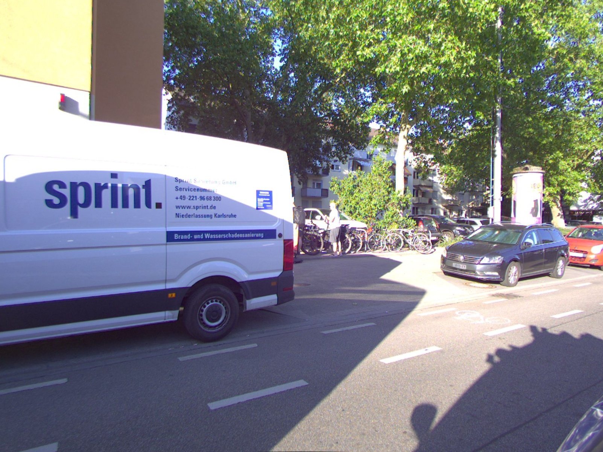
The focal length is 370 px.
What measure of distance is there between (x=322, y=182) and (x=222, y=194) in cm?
4542

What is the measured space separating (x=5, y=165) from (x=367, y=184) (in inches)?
583

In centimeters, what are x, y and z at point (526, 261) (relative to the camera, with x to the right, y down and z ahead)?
(561, 86, 932)

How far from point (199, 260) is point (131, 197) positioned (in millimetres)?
1044

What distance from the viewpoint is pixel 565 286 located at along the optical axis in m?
9.17

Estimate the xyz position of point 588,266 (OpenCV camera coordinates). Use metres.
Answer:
(9.81, 1.32, 12.79)

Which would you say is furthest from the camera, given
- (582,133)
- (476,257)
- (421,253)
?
(582,133)

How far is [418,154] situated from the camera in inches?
1088

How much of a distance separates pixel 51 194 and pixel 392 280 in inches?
276

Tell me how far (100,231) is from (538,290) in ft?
29.2

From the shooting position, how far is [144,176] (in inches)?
170

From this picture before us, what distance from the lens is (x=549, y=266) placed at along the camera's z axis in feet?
32.8

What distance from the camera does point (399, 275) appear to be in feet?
31.0

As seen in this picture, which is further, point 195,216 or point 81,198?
point 195,216

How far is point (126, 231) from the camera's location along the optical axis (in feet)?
13.7

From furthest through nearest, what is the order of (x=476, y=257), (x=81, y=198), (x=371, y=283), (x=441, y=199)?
(x=441, y=199), (x=476, y=257), (x=371, y=283), (x=81, y=198)

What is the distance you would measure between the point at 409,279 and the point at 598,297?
3.80 m

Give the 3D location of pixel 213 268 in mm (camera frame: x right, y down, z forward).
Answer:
(-1107, 509, 4696)

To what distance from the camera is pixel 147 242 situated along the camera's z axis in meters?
4.30

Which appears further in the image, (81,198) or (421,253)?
(421,253)

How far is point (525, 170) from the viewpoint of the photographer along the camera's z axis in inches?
791

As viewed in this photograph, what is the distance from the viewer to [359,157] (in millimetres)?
51951

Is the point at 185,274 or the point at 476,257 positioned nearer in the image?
the point at 185,274
